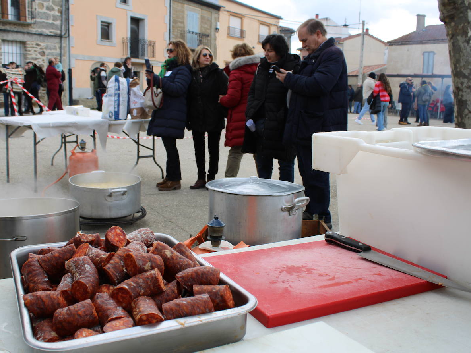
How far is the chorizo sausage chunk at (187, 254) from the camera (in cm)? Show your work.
Endpoints: (174, 245), (199, 265)
True span: about 9.5 cm
Span in pixels = sqrt((199 - 174)^2 + (265 - 245)^2) = 32 px
Focal length: about 440 px
Depth = focal length * true span / span in pixels = 440 * 9.5 / 32 = 130.6 cm
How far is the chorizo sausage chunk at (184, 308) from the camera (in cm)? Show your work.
Endpoints: (162, 311), (212, 302)
True span: about 11.9 cm
Span in pixels = sqrt((212 - 162)^2 + (311 - 302)^2) = 51 px
Depth = focal length * true span / span in pixels = 440 * 11.9 / 51 = 102.7 cm
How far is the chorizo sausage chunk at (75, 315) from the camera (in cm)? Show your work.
Endpoints: (52, 326), (96, 311)
True span: about 10.3 cm
Span in pixels = sqrt((96 - 52)^2 + (326 - 311)^2) = 46 px
Depth = focal length * true span / span in pixels = 440 * 10.3 / 46 = 98.5 cm
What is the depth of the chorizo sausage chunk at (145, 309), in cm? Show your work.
Endpoints: (131, 315), (162, 315)
True span: about 6.8 cm
Span in pixels = 162 - 131 = 31 px
Depth = focal length * true span / span in pixels = 440 * 6.8 / 31 = 96.5 cm
